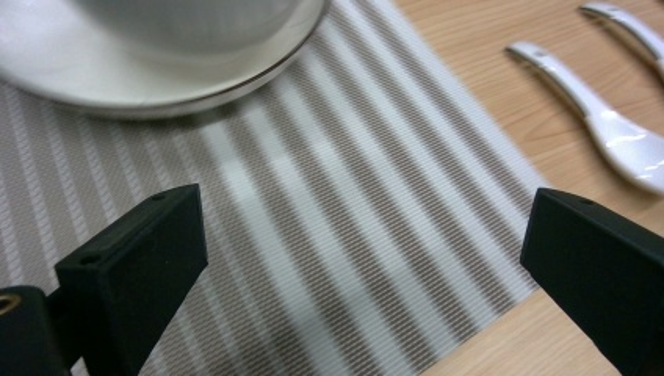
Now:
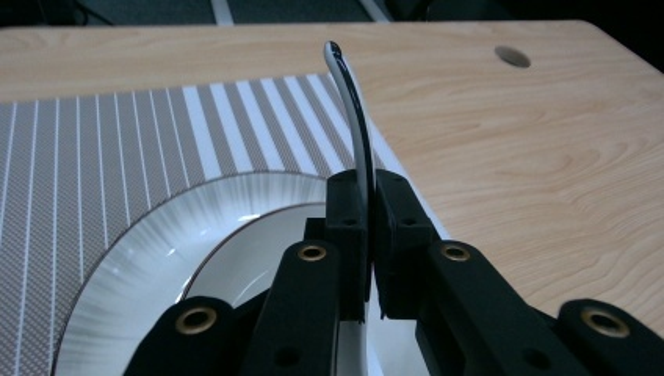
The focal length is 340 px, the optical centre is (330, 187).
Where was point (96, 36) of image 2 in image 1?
out of view
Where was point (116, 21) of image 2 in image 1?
out of view
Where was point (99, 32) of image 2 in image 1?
out of view
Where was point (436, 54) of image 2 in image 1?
out of view
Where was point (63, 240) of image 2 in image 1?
out of view
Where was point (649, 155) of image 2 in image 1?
out of view
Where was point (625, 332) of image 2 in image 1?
on the gripper
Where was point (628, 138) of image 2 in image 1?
out of view
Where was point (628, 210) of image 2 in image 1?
out of view
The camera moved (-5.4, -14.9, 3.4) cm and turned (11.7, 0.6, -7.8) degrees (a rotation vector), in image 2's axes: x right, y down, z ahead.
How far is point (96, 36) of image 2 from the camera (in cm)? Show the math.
Same point in image 1: out of view, so can't triangulate
Estimated depth ≈ 30.9 cm
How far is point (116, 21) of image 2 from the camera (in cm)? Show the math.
Same point in image 1: out of view, so can't triangulate
Estimated depth ≈ 123.7 cm
